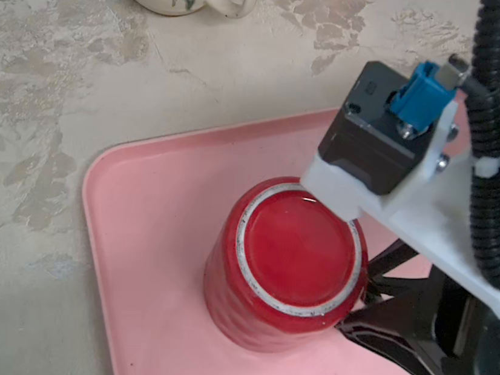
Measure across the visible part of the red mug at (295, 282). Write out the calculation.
Real size ≈ 7.6 cm
Edge pixels: (222, 229), (343, 317)
Apparent size = √((343 − 222)² + (317 − 229)²) = 150 px
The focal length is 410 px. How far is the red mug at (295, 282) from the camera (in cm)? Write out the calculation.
Distance = focal length × real size / apparent size = 410 × 7.6 / 150 = 20.8 cm
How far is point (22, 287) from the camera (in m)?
0.266
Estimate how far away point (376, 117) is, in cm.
13.4
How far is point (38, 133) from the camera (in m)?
0.305
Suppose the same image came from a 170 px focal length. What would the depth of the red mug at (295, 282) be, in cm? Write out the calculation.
Distance = focal length × real size / apparent size = 170 × 7.6 / 150 = 8.6 cm
